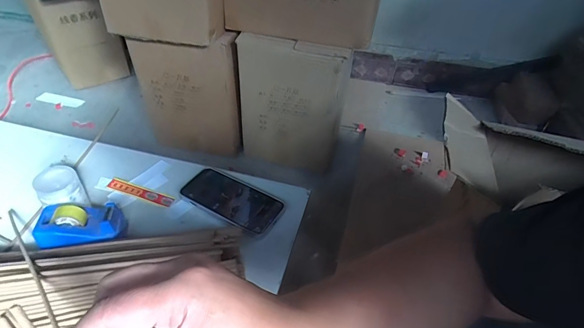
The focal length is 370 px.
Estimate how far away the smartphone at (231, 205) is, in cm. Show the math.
Opposite edges: (190, 179), (274, 221)
Actual size across the line of sight ≈ 14.4 cm
Apparent size = √((274 − 190)² + (221 − 179)²) = 94 px
Depth = focal length × actual size ÷ apparent size = 370 × 14.4 ÷ 94 = 56.7 cm
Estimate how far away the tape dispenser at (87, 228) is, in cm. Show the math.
Opposite edges: (32, 231), (127, 219)
Actual size across the line of sight ≈ 12.9 cm
Apparent size = √((127 − 32)² + (231 − 219)²) = 96 px
Depth = focal length × actual size ÷ apparent size = 370 × 12.9 ÷ 96 = 49.7 cm
